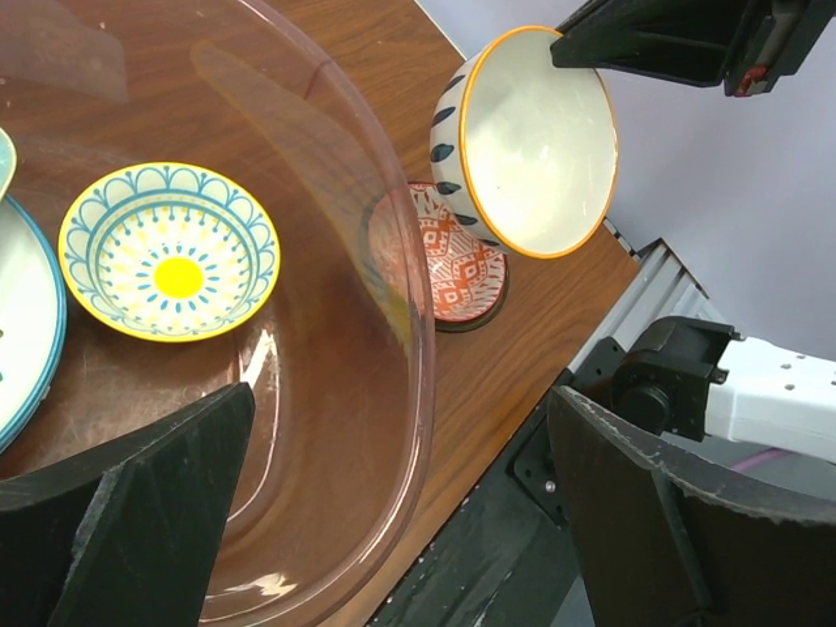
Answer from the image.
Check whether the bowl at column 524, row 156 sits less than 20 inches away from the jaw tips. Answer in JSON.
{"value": true}
